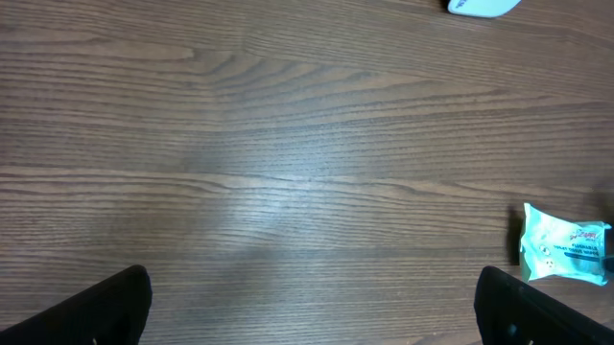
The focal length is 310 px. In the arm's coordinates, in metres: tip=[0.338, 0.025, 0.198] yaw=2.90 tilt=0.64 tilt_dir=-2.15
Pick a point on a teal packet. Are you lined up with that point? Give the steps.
Teal packet: pixel (561, 243)
Spot straight below the gripper: (255, 240)
Offset right in the image ~ 0.355 m
Offset up in the image ~ -0.007 m
Image right, in the arm's axes = (cos(yaw), sin(yaw)) = (cos(2.90), sin(2.90)) = (-0.971, 0.239)
Image up, in the arm's axes = (-sin(yaw), cos(yaw)) = (-0.239, -0.971)
Move = offset right * image right + offset up * image up = 0.355 * (-0.971, 0.239) + (-0.007) * (-0.239, -0.971) = (-0.343, 0.092) m
Goal = tip + move = (0.338, 0.025) + (-0.343, 0.092) = (-0.005, 0.117) m
Distance to move = sqrt((-0.343)**2 + 0.092**2) = 0.355 m
Lined up (within 0.02 m)? 0.355 >= 0.02, so no
